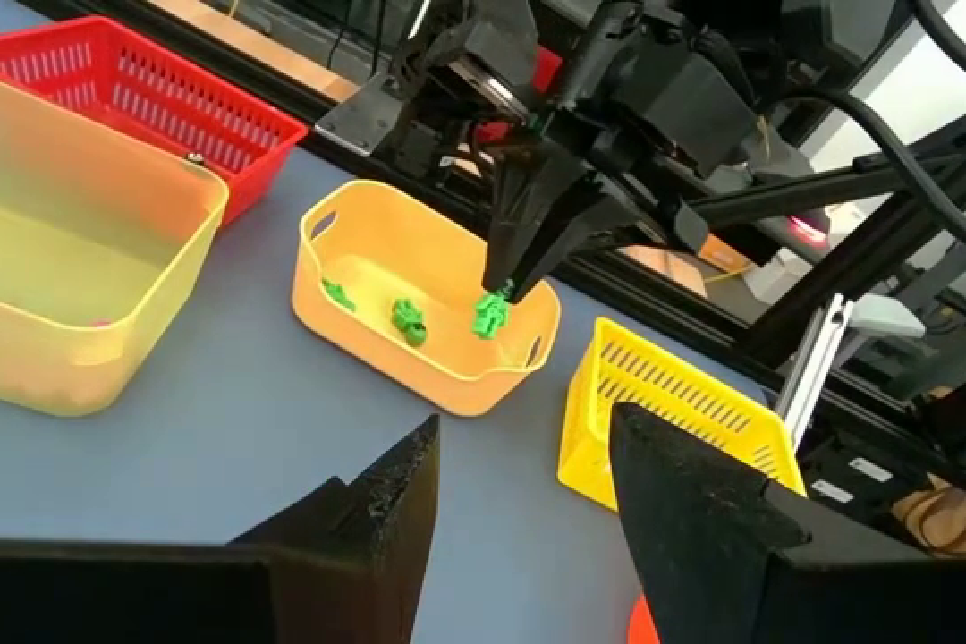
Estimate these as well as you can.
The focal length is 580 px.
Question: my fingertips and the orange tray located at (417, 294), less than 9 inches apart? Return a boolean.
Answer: False

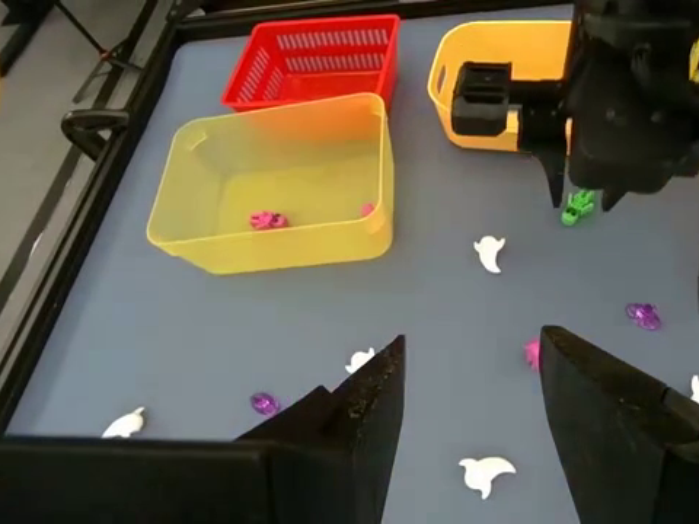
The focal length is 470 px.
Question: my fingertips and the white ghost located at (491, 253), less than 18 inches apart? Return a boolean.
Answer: True

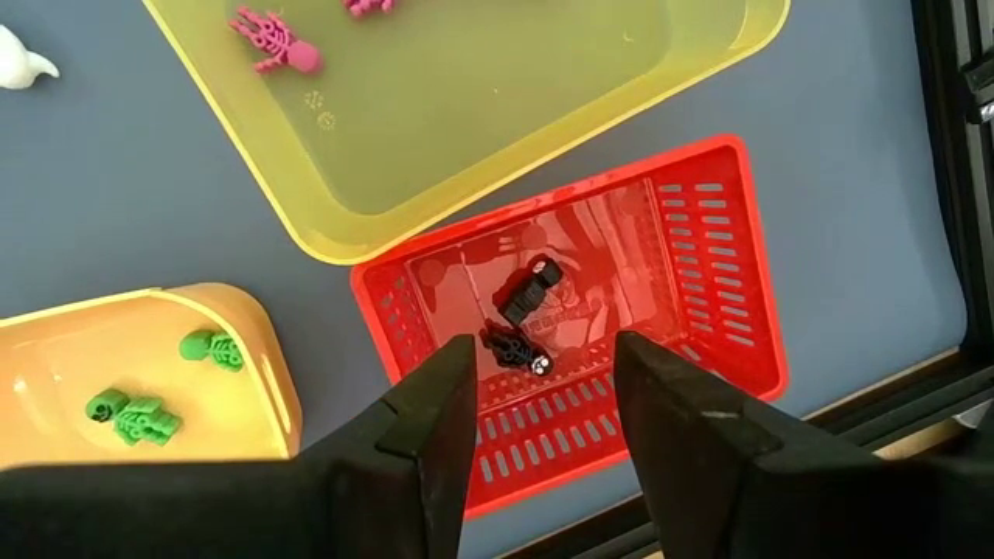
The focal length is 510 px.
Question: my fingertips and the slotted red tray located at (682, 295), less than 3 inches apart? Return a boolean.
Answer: False

